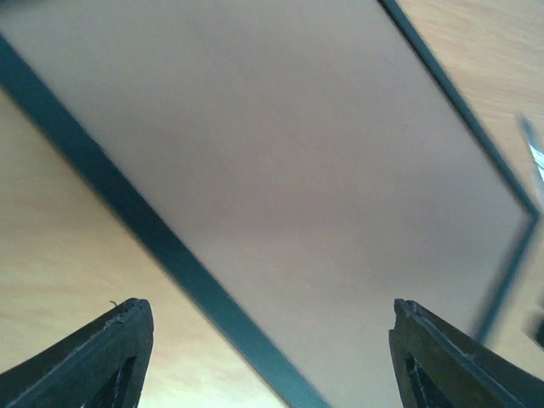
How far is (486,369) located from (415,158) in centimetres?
30.9

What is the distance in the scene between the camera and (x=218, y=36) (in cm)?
26.9

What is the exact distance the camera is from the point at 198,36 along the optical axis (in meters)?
0.262

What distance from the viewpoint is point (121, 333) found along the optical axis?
0.080 meters

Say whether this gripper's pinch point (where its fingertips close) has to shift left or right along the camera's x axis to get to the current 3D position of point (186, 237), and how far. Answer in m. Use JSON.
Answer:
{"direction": "left", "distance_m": 0.055}

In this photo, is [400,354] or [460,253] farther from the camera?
[460,253]

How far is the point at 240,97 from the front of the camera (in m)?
0.263

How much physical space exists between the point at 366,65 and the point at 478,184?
187 mm

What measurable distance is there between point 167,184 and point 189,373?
120 mm

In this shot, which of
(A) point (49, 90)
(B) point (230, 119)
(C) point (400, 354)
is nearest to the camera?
(C) point (400, 354)

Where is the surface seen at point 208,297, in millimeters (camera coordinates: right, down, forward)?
(-40, 63, 219)

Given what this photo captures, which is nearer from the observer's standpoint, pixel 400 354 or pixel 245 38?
pixel 400 354

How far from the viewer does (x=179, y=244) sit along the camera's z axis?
0.714 ft

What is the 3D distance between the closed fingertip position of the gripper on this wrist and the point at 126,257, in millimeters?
140

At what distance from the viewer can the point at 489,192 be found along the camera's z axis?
380 millimetres

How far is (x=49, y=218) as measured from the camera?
194 mm

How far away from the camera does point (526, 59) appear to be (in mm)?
483

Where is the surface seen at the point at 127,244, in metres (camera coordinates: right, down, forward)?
(-0.088, 0.027, 0.206)

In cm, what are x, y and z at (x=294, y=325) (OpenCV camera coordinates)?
(1.9, 9.2, 24.5)

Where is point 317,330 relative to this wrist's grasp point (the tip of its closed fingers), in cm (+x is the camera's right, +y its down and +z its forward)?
(3.6, 6.4, 15.8)

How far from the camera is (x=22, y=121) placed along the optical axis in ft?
0.659

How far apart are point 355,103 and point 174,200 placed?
197 mm

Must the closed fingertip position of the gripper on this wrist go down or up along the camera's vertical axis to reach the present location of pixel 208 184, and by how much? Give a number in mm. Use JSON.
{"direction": "up", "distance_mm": 46}

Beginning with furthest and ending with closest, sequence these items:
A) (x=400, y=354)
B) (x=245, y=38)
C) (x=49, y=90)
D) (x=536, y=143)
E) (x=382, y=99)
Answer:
(x=536, y=143)
(x=382, y=99)
(x=245, y=38)
(x=49, y=90)
(x=400, y=354)

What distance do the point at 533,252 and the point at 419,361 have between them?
420mm

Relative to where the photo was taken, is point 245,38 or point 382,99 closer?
point 245,38

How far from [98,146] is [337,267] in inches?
7.70
